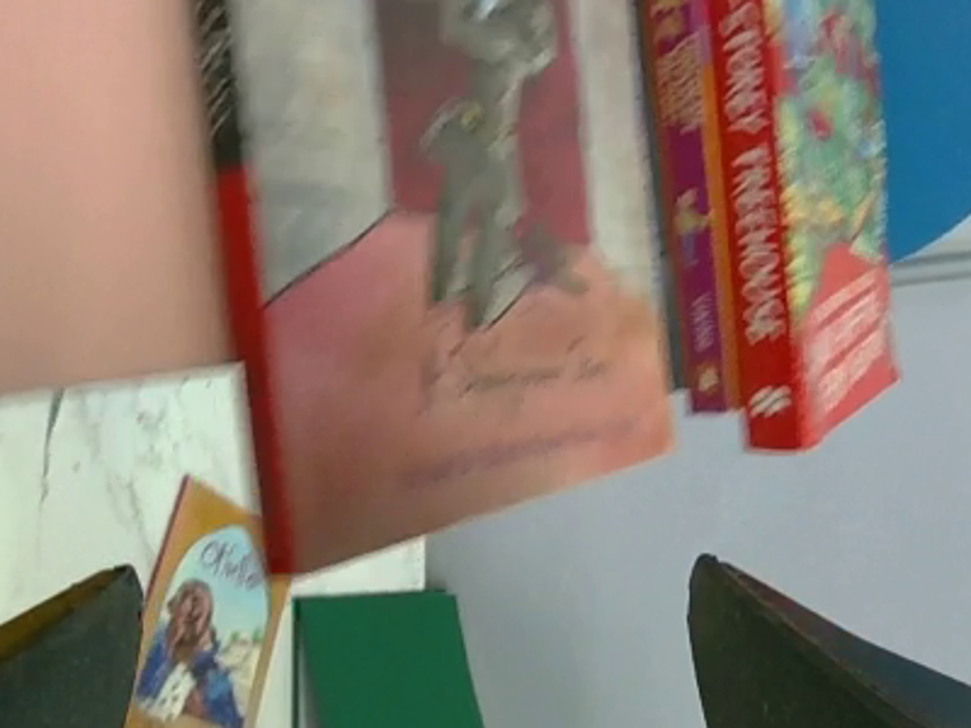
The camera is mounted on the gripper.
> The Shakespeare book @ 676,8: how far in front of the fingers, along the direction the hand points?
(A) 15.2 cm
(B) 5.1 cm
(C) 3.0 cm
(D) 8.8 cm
(A) 15.2 cm
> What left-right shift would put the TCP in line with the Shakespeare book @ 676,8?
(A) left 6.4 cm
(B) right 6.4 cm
(B) right 6.4 cm
